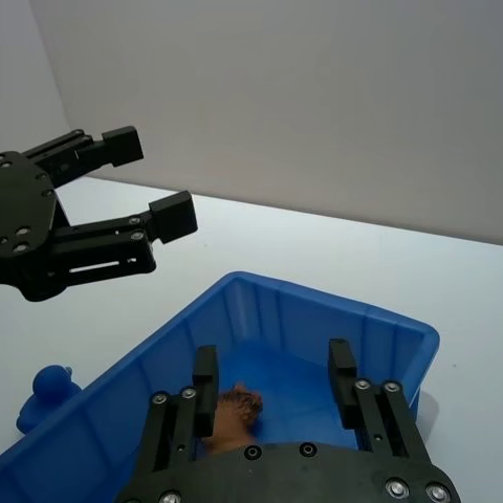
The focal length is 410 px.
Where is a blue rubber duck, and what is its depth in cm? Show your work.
Pixel: (51, 383)
Endpoints: (19, 414), (71, 372)
Apparent span = √((71 − 19)² + (414 − 372)²) = 67 px
Real span ≈ 4.9 cm
Depth = focal length × real span / apparent span = 410 × 4.9 / 67 = 30.0 cm
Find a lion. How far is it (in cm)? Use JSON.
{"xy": [231, 414], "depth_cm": 28.4}
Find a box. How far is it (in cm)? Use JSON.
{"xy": [274, 314], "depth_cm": 34.7}
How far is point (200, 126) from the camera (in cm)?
63.9
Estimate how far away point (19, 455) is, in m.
0.229
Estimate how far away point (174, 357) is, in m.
0.309
